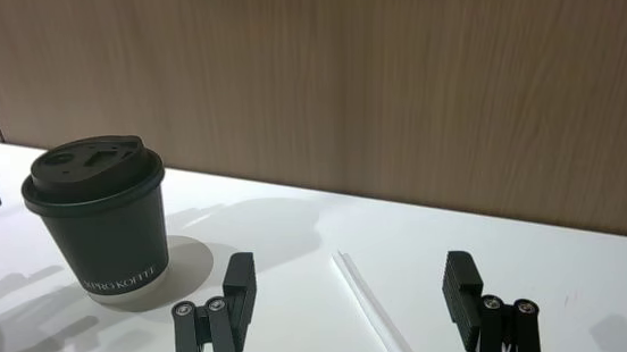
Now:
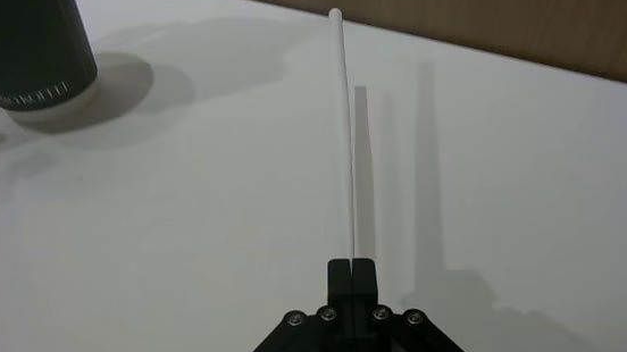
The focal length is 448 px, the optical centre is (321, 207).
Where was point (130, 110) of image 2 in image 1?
[200, 285]
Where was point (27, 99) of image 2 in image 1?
[122, 284]
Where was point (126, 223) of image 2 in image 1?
out of view
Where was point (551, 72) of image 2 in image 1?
[518, 223]
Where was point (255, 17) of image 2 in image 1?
[278, 197]
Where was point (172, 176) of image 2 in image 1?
[255, 338]
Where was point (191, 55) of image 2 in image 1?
[236, 233]
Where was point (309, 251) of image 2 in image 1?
out of view
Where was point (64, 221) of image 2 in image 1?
out of view
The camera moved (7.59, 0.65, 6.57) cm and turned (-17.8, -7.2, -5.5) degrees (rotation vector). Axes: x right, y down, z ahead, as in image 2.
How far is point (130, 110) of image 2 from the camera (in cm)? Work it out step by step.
In image 1: (200, 285)
Lens distortion: small
With the camera's turn undone = (200, 285) rotated by (17.8, 7.2, 5.5) degrees = (259, 135)
Disparity in x = 259 − 130 = 129 px
Pixels from centre = 259 − 321 = -62 px
Depth = (focal length × move right − pixels from centre × move ahead) ÷ disparity = (448 × 7.59 − (-62) × 6.57) ÷ 129 = (3400.32 − (-407.34)) ÷ 129 = 3807.66 ÷ 129 = 29.5 cm
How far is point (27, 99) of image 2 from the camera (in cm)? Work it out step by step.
In image 1: (122, 284)
Lens distortion: small
With the camera's turn undone = (122, 284) rotated by (17.8, 7.2, 5.5) degrees = (187, 127)
Disparity in x = 187 − 27 = 160 px
Pixels from centre = 187 − 321 = -134 px
Depth = (focal length × move right − pixels from centre × move ahead) ÷ disparity = (448 × 7.59 − (-134) × 6.57) ÷ 160 = (3400.32 − (-880.38)) ÷ 160 = 4280.7 ÷ 160 = 26.8 cm
